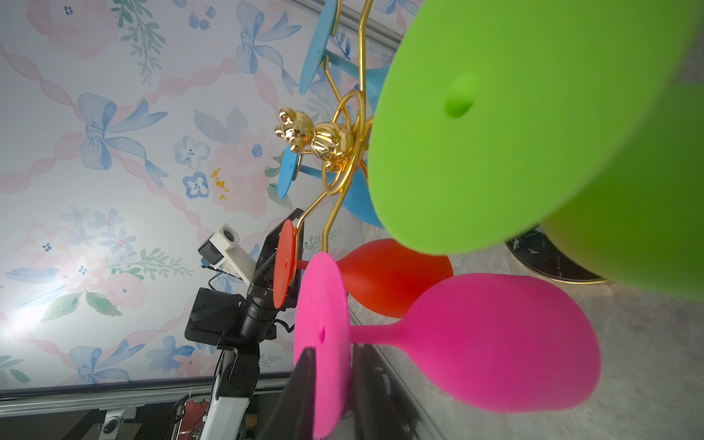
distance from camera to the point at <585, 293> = 260 millimeters.
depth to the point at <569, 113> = 39 millimeters.
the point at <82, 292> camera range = 567 millimeters.
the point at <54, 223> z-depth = 518 millimeters.
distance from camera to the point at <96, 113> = 510 millimeters.
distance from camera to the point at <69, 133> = 500 millimeters.
